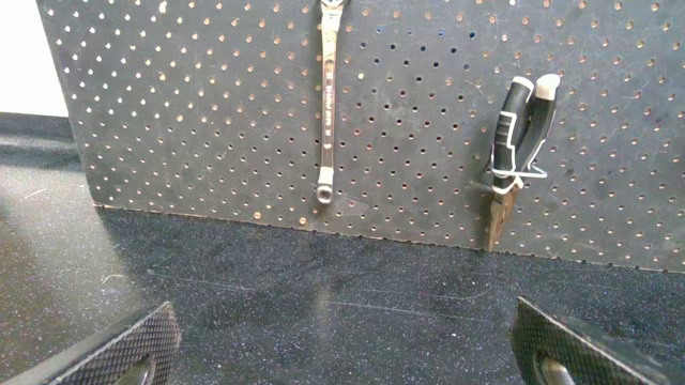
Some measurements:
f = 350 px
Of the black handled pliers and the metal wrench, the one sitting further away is the metal wrench.
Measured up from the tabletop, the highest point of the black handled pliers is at eighteen centimetres.
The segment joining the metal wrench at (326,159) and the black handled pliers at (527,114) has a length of eighteen centimetres.
